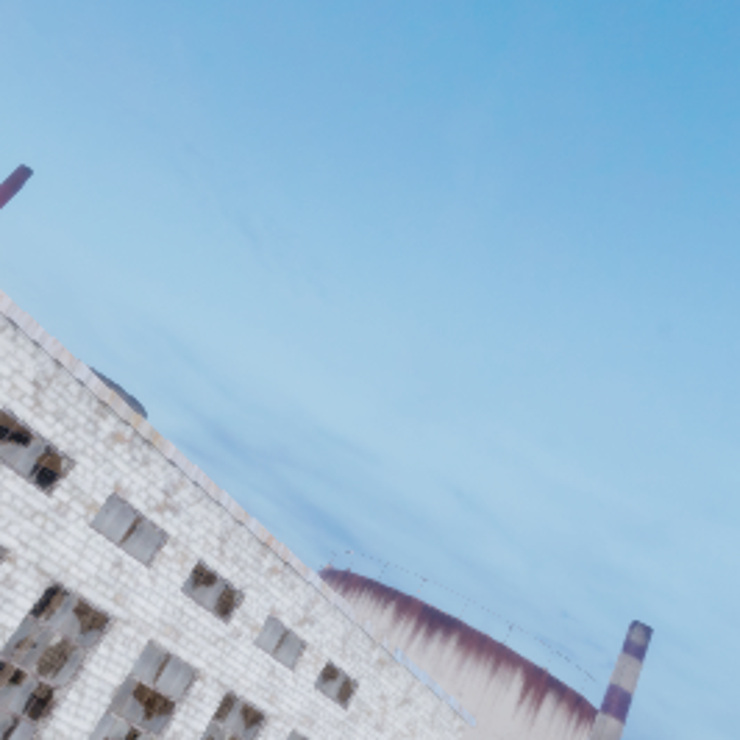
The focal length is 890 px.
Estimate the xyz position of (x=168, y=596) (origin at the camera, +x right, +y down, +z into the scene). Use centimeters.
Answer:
(-593, 639, 2906)

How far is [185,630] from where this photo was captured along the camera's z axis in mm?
29947

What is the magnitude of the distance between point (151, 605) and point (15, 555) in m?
5.28

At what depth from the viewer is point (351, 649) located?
37429mm

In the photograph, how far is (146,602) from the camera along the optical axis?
28406mm

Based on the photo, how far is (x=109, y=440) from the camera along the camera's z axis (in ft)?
84.9

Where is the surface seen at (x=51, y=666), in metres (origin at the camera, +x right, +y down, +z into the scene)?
(-14.83, 13.26, 46.80)

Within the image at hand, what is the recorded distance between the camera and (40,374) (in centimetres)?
2368

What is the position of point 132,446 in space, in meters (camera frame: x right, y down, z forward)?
(-6.61, 1.84, 26.55)

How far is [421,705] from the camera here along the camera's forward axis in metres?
42.7

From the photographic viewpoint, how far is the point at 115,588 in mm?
27356

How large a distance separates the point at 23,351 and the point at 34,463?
2236 centimetres

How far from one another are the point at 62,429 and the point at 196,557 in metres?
7.00

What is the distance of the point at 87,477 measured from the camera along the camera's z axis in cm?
2562

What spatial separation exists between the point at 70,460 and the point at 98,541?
104 inches

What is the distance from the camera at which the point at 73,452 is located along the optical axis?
82.3 ft

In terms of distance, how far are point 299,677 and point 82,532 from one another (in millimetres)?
12406

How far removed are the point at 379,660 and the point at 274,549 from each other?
32.4 feet
